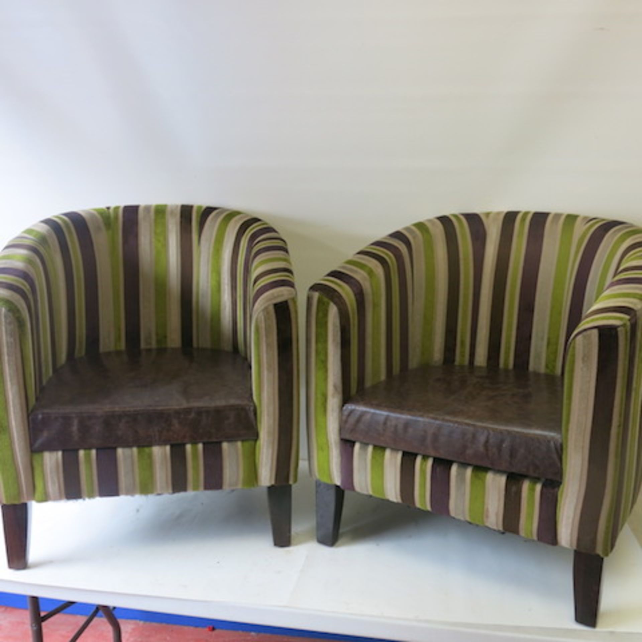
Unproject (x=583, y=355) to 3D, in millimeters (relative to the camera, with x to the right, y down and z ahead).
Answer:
(493, 64, 1521)

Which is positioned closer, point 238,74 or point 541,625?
point 541,625

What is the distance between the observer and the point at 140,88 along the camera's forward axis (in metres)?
2.30

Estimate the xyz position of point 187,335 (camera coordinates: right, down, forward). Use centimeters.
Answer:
(-38, 4, 228)

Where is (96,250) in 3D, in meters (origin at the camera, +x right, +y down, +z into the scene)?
(-0.62, -0.19, 2.23)

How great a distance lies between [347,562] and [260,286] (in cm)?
68

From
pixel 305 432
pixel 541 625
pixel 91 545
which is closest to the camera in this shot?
pixel 541 625

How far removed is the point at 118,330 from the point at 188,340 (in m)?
0.19

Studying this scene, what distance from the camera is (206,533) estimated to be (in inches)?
80.3

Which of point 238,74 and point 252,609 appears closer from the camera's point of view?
point 252,609

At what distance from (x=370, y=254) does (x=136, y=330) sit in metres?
0.72

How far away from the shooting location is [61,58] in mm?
2303

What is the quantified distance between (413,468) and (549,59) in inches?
43.3

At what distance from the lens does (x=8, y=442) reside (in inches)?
70.2

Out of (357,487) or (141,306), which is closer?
(357,487)

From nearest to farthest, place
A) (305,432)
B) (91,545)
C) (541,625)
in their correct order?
(541,625), (91,545), (305,432)

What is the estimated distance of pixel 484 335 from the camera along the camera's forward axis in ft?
6.98

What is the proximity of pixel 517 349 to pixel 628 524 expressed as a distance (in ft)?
1.85

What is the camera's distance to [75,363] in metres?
2.12

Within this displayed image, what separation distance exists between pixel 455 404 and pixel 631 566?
568mm

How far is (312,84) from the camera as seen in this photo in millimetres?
2213

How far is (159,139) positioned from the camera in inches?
92.6

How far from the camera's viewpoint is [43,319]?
1.96m
